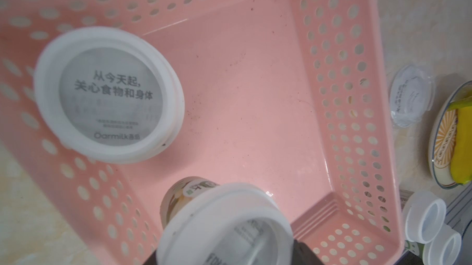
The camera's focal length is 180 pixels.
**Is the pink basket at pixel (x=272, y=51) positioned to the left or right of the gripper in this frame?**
right

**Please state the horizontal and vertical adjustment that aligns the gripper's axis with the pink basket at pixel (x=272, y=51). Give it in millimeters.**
right: 52mm, then up: 87mm

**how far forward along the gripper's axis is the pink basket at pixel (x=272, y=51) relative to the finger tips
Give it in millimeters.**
158mm

